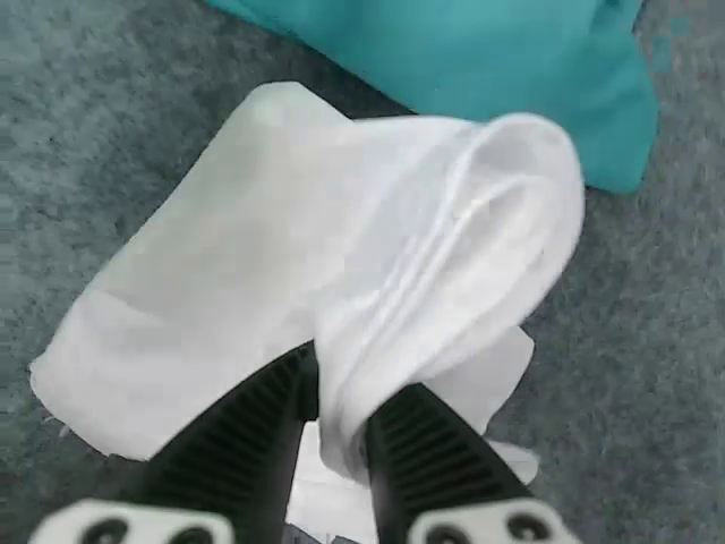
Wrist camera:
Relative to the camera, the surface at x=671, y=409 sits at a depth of 9.8 in.
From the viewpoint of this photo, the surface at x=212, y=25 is 8.4 in away.
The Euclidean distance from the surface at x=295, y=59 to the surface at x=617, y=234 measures 6.6 in.
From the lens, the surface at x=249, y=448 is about 3.6 in away.
